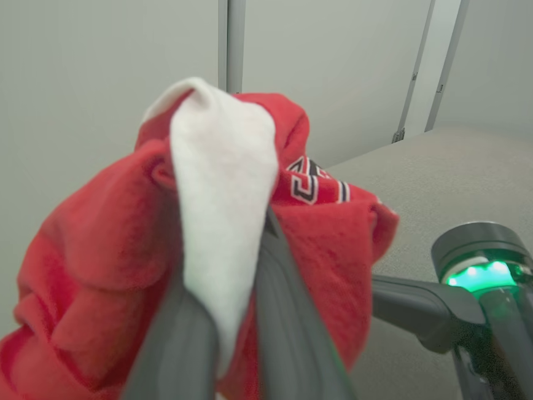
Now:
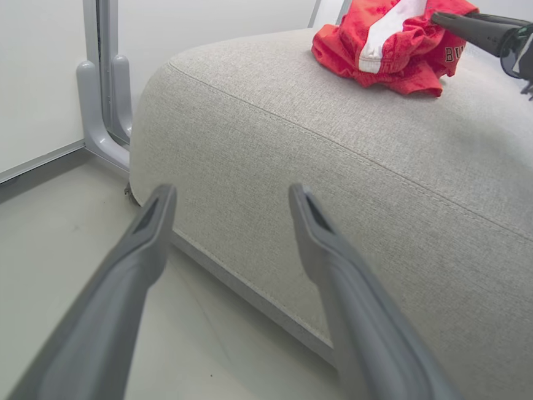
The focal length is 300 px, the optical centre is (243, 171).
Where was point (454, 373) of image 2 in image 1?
out of view
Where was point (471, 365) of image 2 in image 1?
out of view
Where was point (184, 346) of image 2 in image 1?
out of view
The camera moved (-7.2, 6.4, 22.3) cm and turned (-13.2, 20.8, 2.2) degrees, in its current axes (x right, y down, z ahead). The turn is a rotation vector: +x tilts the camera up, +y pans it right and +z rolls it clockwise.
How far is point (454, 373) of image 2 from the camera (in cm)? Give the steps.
Match in image 1: out of view, so can't triangulate
Depth by eye ≈ 26.9 cm
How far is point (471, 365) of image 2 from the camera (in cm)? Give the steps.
Match in image 1: out of view, so can't triangulate
Depth by eye ≈ 26.0 cm
